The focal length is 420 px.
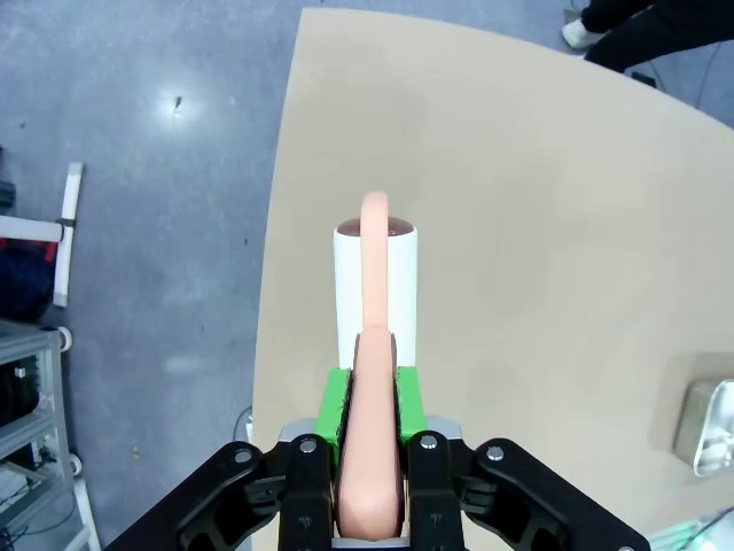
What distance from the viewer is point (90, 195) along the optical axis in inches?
43.66

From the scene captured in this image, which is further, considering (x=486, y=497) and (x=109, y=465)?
(x=109, y=465)

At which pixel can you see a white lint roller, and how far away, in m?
(375,277), 0.167 m

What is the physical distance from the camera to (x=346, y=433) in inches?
4.77

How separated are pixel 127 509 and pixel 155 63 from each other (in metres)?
1.517

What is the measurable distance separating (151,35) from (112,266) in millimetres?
793

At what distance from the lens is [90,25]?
42.76 inches

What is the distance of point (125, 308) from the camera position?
1.128 m

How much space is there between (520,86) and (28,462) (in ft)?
5.116

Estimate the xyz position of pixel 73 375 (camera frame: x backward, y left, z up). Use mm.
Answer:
(-1116, 967, -311)

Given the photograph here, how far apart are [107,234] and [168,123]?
1.289ft

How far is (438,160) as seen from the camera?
15.02 inches

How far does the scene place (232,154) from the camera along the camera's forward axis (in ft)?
3.746

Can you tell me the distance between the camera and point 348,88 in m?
0.377

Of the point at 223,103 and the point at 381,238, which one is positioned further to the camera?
the point at 223,103

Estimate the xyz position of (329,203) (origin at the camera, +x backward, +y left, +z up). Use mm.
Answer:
(-377, 34, 71)

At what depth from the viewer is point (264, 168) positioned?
1150mm
